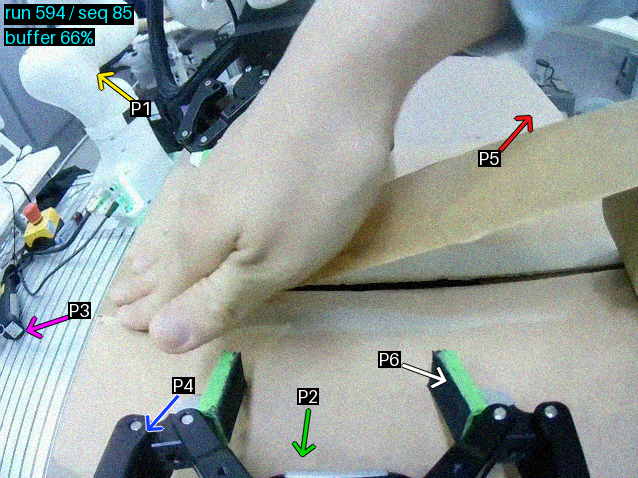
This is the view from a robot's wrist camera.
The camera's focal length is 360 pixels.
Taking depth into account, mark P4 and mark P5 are 57.0 centimetres apart.
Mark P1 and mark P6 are 60.2 centimetres apart.
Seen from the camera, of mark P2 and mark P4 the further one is mark P2.
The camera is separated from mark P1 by 44.5 centimetres.
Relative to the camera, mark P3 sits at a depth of 49.6 centimetres.
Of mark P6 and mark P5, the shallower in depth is mark P6.
